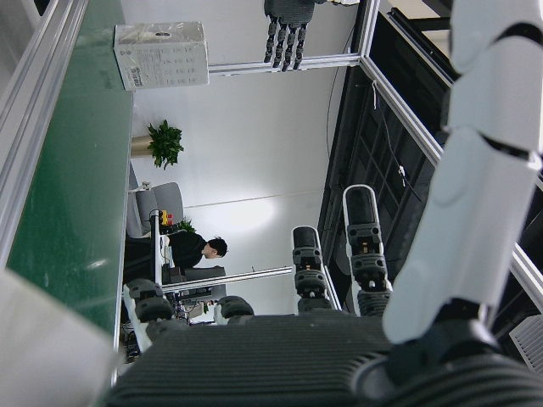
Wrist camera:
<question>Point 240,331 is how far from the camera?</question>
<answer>3.8 inches.</answer>
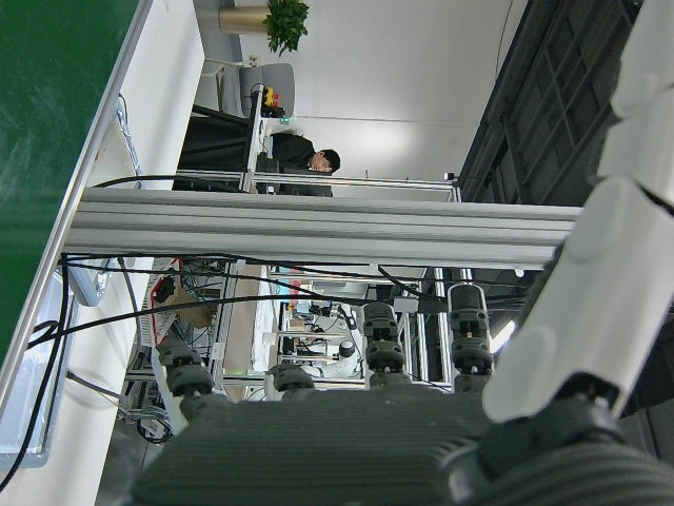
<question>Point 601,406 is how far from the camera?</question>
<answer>3.2 inches.</answer>
